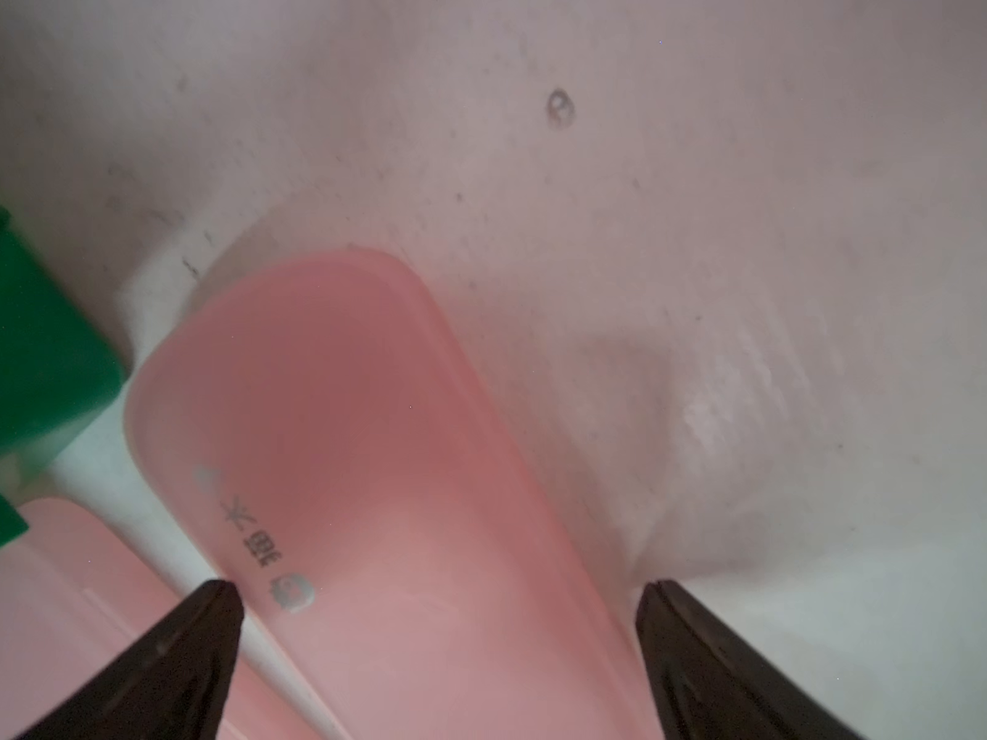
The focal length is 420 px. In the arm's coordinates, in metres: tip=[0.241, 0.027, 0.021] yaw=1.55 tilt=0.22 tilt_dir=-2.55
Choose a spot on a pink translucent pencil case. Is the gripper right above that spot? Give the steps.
Pink translucent pencil case: pixel (18, 630)
Where the gripper would land: (462, 569)
Offset right in the picture ~ -0.144 m
Offset up in the picture ~ -0.038 m
Picture right, in the arm's axes = (cos(yaw), sin(yaw)) = (cos(1.55), sin(1.55)) = (0.021, 1.000)
Picture up, in the arm's axes = (-sin(yaw), cos(yaw)) = (-1.000, 0.021)
Move = offset right * picture right + offset up * picture up = -0.144 * (0.021, 1.000) + (-0.038) * (-1.000, 0.021) = (0.035, -0.145) m
New position = tip + move = (0.241, 0.027) + (0.035, -0.145) = (0.276, -0.118) m
Distance to move = sqrt(0.035**2 + (-0.145)**2) = 0.149 m
Lined up (within 0.02 m)? 0.149 >= 0.02, so no
